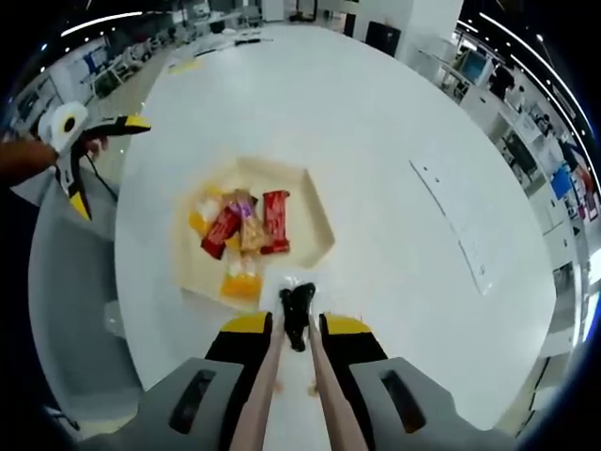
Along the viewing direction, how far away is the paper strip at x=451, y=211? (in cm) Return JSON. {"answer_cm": 29.7}
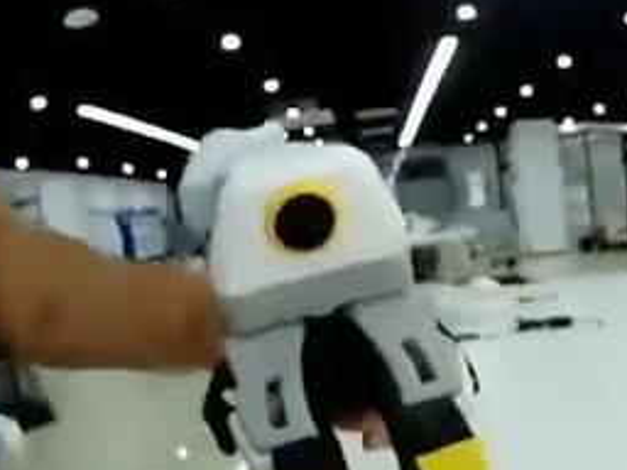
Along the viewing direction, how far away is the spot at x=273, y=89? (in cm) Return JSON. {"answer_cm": 538.2}
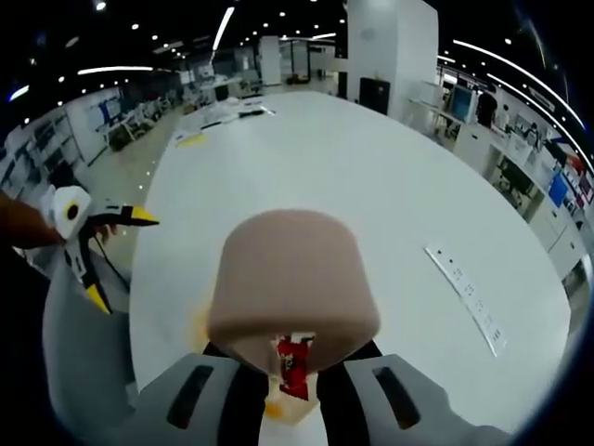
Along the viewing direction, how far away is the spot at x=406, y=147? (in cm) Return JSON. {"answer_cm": 64.8}
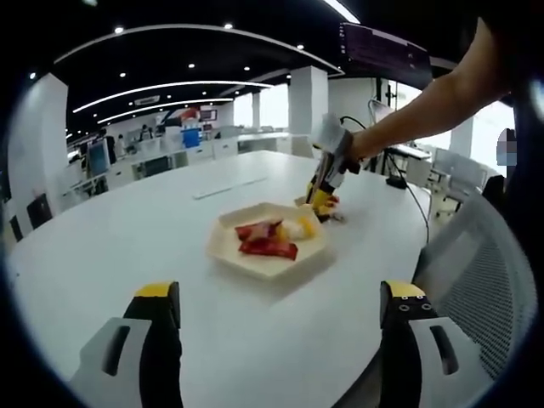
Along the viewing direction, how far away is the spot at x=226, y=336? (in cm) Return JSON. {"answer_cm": 16.3}
